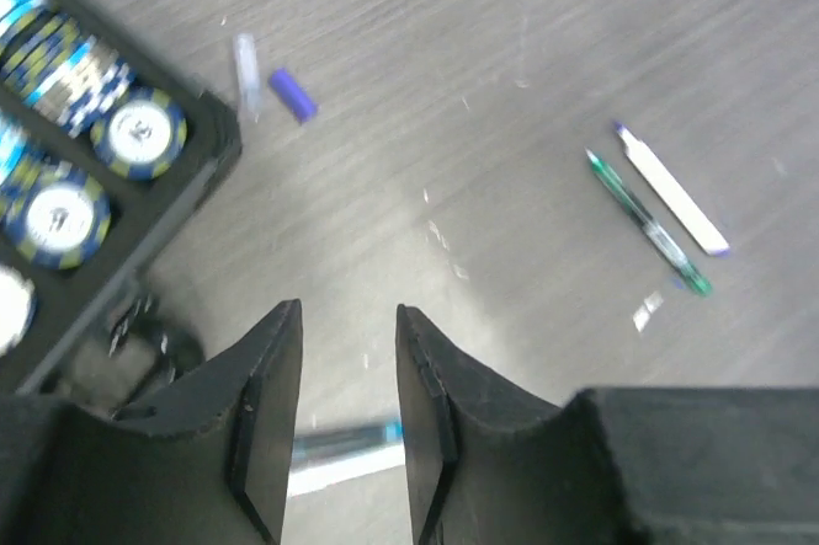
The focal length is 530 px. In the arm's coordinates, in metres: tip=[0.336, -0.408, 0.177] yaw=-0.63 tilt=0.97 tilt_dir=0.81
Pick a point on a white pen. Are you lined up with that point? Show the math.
White pen: at (644, 160)
Spot straight below the gripper: (299, 307)
Gap right in the picture ~ 0.216 m
Gap up in the picture ~ 0.093 m
Picture right, in the arm's axes = (cos(yaw), sin(yaw)) = (cos(-0.63), sin(-0.63)) = (0.808, -0.589)
Picture up, in the arm's axes = (-sin(yaw), cos(yaw)) = (0.589, 0.808)
Move = gap right * picture right + gap up * picture up = 0.216 * (0.808, -0.589) + 0.093 * (0.589, 0.808) = (0.229, -0.052) m
Target = tip + move = (0.336, -0.408) + (0.229, -0.052) = (0.565, -0.460) m
Distance to move = sqrt(0.229**2 + (-0.052)**2) = 0.235 m
Lined up (within 0.02 m)? 0.235 >= 0.02, so no
